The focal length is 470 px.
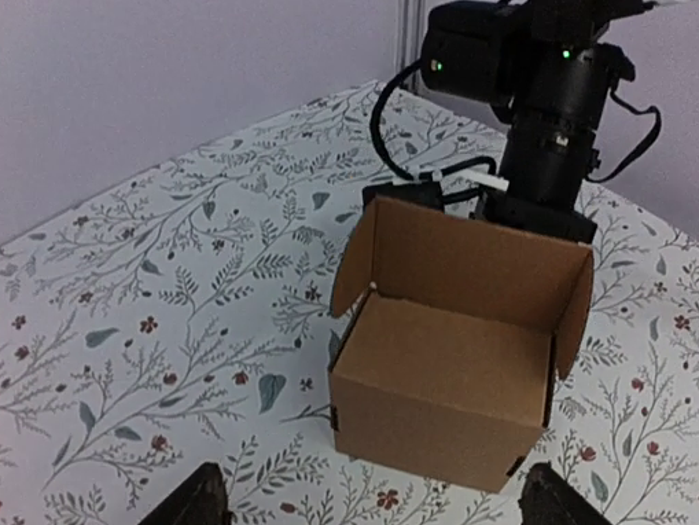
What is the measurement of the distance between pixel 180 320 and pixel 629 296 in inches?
15.87

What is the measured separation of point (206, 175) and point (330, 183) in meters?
0.148

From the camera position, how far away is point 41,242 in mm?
445

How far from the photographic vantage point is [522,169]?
0.887ft

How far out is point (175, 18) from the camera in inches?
17.98

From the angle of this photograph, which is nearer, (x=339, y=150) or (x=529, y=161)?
(x=529, y=161)

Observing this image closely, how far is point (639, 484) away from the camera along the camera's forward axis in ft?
0.848

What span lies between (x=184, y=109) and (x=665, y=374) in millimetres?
583

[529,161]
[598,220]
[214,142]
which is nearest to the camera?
[529,161]

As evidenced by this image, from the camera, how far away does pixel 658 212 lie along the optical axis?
0.517m

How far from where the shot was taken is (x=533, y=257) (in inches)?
8.30

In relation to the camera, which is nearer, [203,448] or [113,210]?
[203,448]

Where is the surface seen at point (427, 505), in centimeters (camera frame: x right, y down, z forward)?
(4.7, 15.2, 26.5)

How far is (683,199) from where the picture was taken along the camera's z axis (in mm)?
482

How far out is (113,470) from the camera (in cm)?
27.6

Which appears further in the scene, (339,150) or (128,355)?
(339,150)

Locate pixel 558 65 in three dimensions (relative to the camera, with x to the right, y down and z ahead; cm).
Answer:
(12.3, -11.7, 24.2)

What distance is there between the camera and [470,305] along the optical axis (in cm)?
24.3

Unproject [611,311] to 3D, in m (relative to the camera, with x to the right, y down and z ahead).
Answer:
(0.234, 0.045, 0.372)

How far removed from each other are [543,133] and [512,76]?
47 millimetres

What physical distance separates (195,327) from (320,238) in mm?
147

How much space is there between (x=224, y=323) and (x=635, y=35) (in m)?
0.547

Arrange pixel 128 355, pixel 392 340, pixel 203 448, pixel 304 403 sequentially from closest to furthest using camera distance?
pixel 392 340 < pixel 203 448 < pixel 304 403 < pixel 128 355
